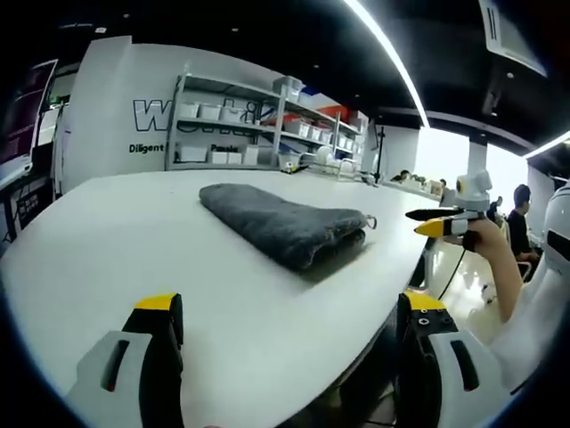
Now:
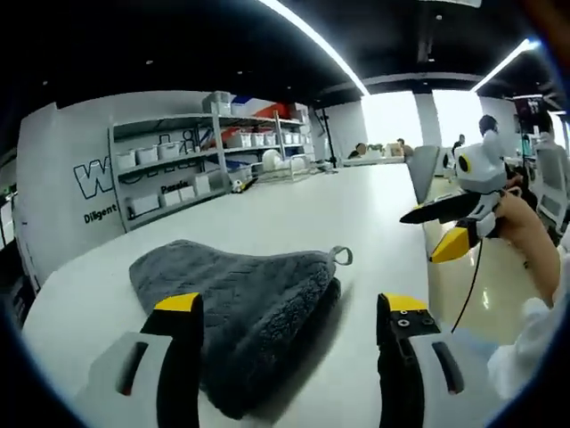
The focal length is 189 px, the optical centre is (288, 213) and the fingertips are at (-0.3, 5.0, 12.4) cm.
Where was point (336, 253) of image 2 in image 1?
[368, 218]
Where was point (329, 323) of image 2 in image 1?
[350, 252]
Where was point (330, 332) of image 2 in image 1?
[350, 257]
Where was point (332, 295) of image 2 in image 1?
[357, 236]
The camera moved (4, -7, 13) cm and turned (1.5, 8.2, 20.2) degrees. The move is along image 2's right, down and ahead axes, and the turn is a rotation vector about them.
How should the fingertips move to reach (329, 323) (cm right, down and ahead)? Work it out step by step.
In image 1: (350, 252)
Lens distortion: too large to triangulate
Depth by eye ≈ 15.6 cm
Right of the camera ≈ 3.8 cm
Down from the camera ≈ 10.5 cm
Offset = (right, down, depth) − fingertips = (3.8, 10.5, 15.6) − (-0.3, 5.0, 12.4) = (4.1, 5.5, 3.2) cm
Between the fingers? no
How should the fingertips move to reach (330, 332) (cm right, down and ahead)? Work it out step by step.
In image 1: (350, 257)
Lens distortion: too large to triangulate
Depth by eye ≈ 14.5 cm
Right of the camera ≈ 3.8 cm
Down from the camera ≈ 10.9 cm
Offset = (right, down, depth) − fingertips = (3.8, 10.9, 14.5) − (-0.3, 5.0, 12.4) = (4.1, 5.9, 2.1) cm
Between the fingers? no
